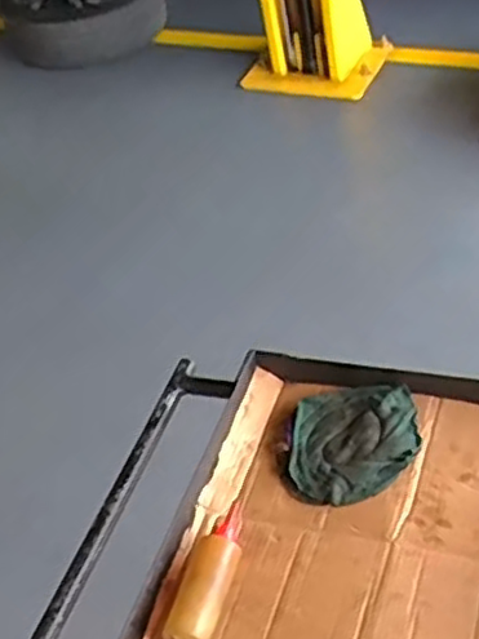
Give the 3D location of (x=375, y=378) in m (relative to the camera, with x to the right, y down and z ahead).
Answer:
(0.153, 0.068, 0.928)

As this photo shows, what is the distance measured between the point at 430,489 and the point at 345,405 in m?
0.140

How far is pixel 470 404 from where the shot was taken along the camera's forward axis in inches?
34.27

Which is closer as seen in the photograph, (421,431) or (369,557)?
(369,557)

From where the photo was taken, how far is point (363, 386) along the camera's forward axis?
3.059ft

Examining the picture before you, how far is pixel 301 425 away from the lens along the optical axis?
0.899m

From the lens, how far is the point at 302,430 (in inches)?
35.17

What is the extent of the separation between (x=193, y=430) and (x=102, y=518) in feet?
1.444

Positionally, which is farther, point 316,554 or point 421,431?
point 421,431

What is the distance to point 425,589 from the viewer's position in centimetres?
73.1

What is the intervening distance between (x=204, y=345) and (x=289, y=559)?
1762mm

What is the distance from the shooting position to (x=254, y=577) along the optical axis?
2.548 ft

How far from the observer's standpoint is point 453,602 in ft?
2.363

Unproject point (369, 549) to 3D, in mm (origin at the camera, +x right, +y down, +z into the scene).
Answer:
(125, 224, 774)

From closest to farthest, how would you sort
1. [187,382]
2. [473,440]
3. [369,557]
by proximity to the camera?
[369,557] < [473,440] < [187,382]

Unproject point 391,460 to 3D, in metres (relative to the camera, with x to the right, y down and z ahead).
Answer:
(0.156, 0.145, 0.830)

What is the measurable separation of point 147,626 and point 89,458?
1.462m

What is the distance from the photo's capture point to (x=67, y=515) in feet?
6.612

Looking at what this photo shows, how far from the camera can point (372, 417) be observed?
871 millimetres

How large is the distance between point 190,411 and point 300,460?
17.62 inches

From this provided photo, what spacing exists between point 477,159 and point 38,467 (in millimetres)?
1563

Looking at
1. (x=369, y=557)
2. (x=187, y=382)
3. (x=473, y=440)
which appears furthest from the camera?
(x=187, y=382)

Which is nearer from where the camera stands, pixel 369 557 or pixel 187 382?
pixel 369 557
